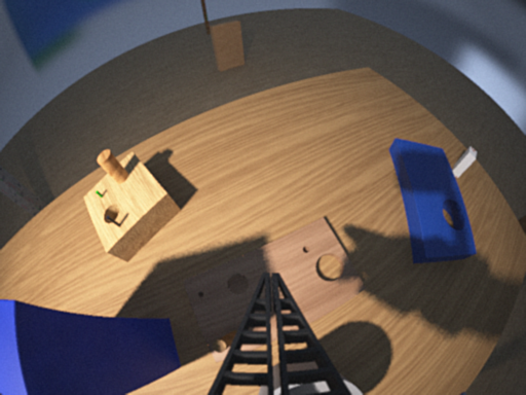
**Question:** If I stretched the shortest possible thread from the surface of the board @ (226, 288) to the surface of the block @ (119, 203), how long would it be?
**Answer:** About 7 centimeters.

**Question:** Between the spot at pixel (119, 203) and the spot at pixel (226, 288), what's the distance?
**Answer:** About 16 centimeters.

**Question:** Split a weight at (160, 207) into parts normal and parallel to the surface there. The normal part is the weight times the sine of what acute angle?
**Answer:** About 1°.

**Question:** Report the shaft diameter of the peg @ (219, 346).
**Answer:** About 1 centimeter.

